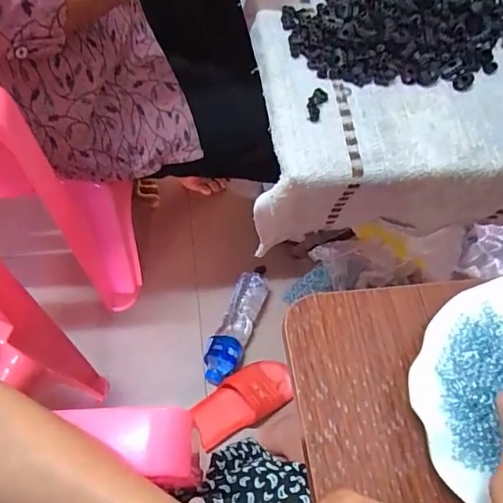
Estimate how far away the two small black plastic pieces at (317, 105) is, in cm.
47.2
